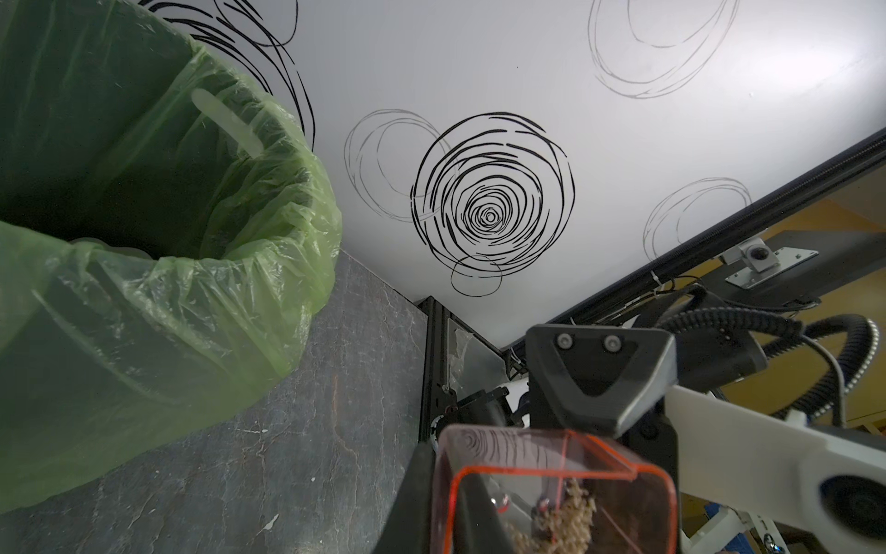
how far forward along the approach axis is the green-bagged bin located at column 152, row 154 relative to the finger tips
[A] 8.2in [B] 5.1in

A

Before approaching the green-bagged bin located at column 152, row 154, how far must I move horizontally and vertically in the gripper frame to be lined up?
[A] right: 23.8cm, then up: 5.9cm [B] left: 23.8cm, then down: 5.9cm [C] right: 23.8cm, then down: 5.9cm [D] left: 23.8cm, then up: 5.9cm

D

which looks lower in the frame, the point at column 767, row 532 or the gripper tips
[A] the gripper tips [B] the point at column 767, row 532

B

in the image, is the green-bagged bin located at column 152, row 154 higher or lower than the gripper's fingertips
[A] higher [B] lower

A

